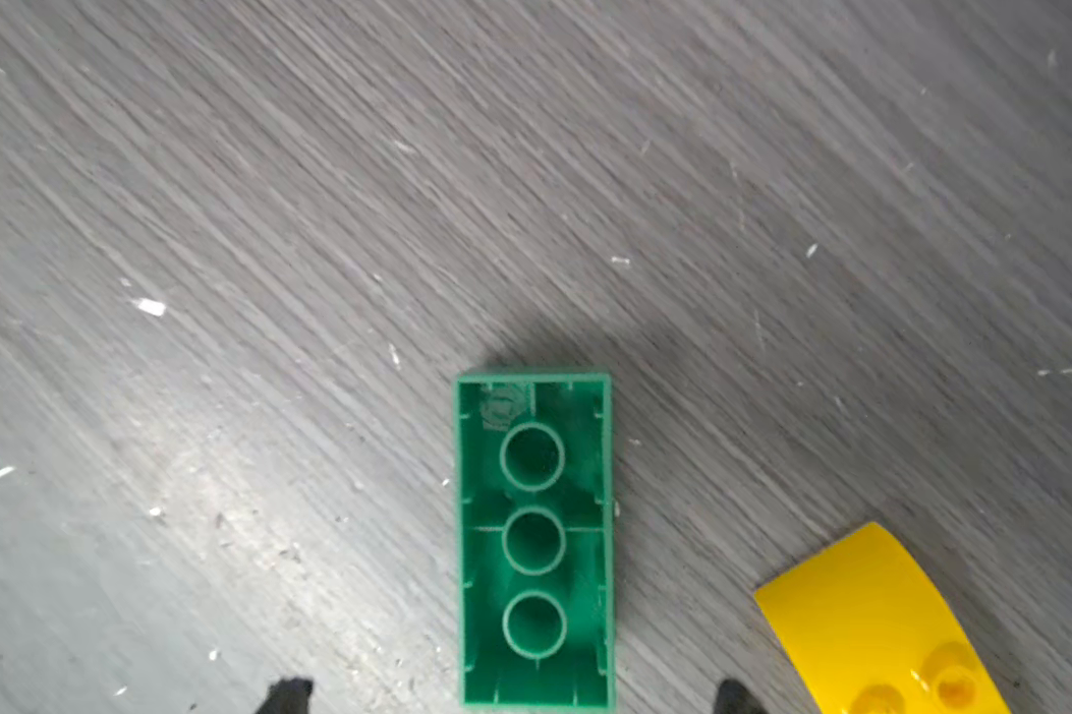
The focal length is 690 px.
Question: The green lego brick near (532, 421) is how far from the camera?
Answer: It's 0.141 metres away.

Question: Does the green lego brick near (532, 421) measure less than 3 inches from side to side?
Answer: yes

